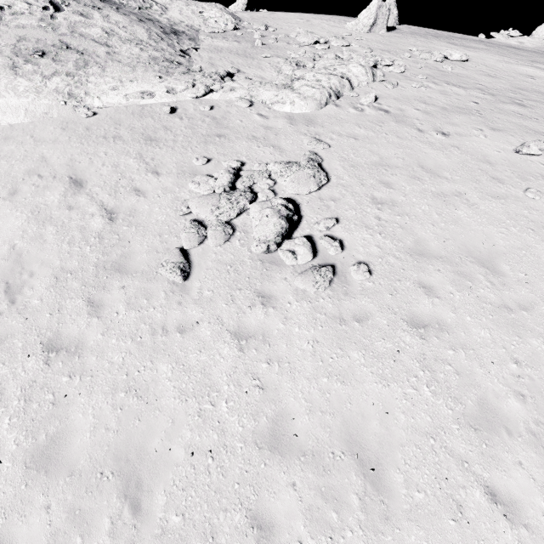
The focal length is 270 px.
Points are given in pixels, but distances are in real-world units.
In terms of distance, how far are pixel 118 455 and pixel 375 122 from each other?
14.6 meters

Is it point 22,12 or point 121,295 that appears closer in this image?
point 121,295

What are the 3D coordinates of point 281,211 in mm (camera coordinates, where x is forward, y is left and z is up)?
(8062, -290, 1801)

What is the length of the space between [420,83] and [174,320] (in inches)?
724

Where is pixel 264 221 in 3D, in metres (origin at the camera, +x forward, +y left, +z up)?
(7.76, 0.21, 1.44)

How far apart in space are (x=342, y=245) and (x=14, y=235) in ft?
31.2

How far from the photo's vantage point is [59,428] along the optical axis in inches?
207

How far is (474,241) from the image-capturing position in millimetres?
8031

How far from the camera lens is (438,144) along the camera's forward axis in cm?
1123

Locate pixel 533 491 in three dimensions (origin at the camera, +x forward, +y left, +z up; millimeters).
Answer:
(4820, -4632, -3894)

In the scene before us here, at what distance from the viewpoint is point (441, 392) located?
5684 millimetres

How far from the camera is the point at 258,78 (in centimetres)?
1544

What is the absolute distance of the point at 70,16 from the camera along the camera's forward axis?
14680 millimetres

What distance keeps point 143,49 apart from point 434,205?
1779 centimetres

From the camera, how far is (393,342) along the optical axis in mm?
6277

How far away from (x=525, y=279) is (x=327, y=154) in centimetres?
746

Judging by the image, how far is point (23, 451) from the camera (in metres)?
5.05

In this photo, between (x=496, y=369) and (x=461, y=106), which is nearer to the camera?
(x=496, y=369)

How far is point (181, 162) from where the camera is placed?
10.1 metres

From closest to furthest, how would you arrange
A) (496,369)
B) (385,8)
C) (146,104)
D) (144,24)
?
(496,369), (146,104), (144,24), (385,8)

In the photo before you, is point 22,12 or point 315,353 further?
point 22,12

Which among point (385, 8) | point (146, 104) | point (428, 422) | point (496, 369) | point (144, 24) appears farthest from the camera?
point (385, 8)

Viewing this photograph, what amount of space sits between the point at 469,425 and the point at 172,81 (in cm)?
1732
